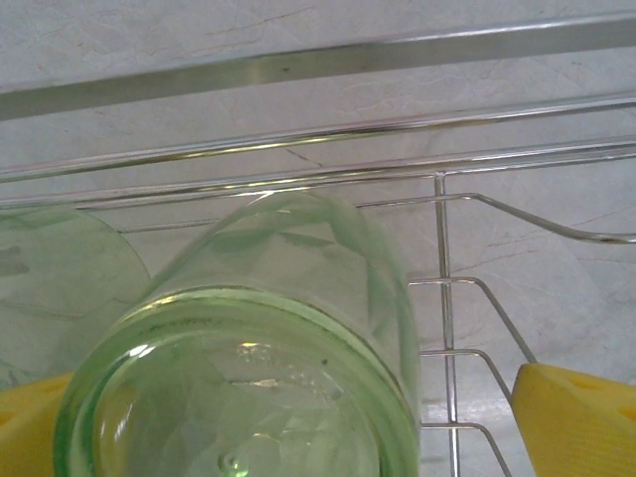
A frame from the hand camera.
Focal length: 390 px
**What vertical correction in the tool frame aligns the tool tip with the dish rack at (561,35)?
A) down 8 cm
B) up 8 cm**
B

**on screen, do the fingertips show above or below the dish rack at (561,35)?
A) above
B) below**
B

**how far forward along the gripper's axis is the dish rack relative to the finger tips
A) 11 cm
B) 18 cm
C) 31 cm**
A

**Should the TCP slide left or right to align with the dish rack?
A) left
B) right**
B

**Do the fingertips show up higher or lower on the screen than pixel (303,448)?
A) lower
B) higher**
B

